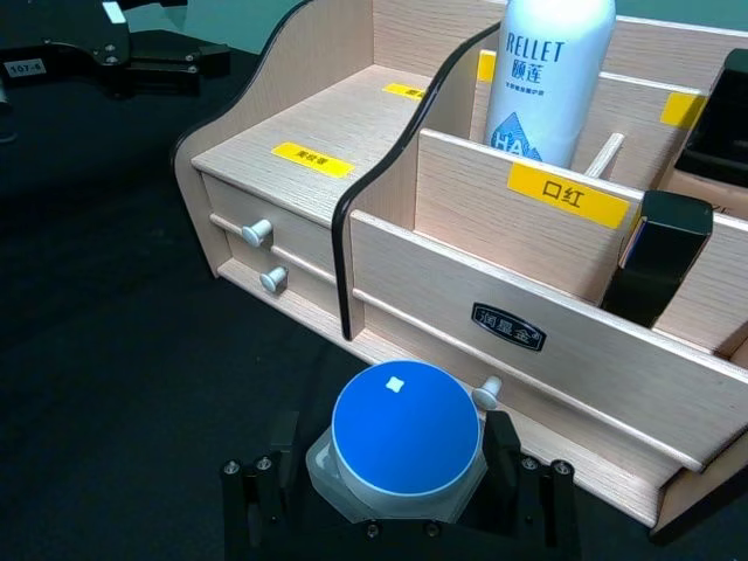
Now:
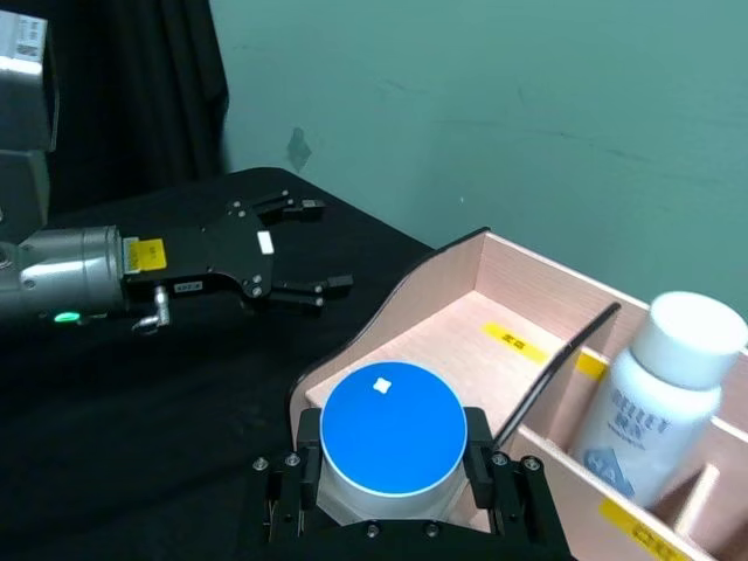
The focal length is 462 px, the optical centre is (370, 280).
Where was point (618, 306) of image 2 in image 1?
hidden
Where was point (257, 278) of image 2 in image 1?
[110, 47]
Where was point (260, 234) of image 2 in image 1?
[105, 4]
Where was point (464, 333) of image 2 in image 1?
[365, 95]
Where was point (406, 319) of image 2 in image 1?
[298, 84]
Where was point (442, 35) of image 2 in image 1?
out of view
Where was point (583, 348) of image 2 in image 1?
[482, 50]
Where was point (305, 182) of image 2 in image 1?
[191, 38]
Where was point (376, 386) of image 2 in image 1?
moved
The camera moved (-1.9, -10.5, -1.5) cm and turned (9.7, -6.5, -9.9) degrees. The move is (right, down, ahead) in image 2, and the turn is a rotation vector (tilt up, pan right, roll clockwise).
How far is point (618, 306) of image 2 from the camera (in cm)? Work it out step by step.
Match in image 1: hidden, so can't triangulate
Depth ≈ 28.9 cm
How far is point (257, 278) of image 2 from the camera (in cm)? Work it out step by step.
Match in image 1: (110, 47)
Lens distortion: small
Corrected for the turn = (110, 47) rotated by (-9.7, 6.5, 9.9) degrees = (222, 115)
Parallax in y = 115 - 278 = -163 px
Pixels from centre = 115 - 280 = -165 px
Depth = (focal length · move down - pixels from centre · move ahead) / parallax = (462 · (-10.5) - (-165) · (-1.5)) / (-163) = (-4851 - 247.5) / (-163) = -5098.5 / (-163) = 31.3 cm
